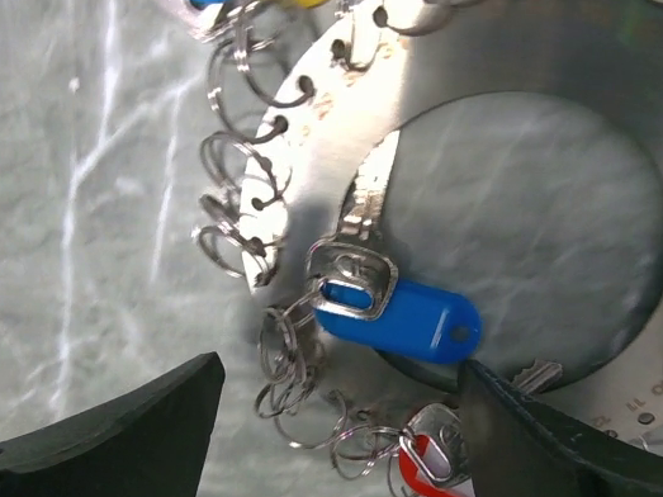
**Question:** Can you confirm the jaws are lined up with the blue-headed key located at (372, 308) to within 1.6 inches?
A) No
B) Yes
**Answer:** B

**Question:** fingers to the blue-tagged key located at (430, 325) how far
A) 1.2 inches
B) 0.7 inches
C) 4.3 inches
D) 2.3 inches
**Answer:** A

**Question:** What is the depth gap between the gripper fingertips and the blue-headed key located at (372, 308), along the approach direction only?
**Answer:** 0.2 inches

